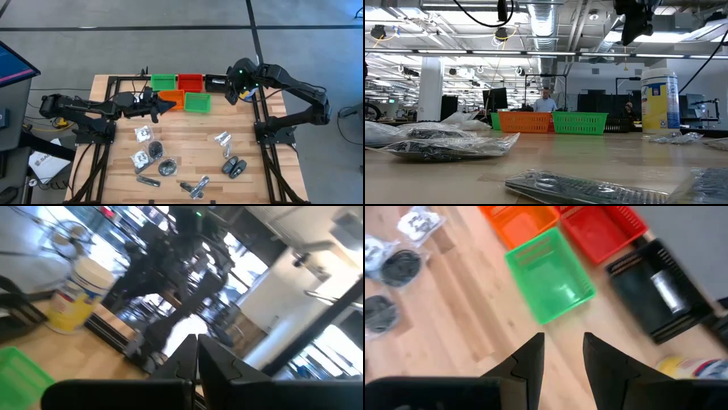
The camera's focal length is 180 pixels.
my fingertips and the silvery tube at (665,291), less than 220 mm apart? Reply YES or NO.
NO
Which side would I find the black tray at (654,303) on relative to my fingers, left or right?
Right
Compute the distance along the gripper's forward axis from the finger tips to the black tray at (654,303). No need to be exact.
237 mm
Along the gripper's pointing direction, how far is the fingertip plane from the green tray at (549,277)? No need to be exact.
287 mm
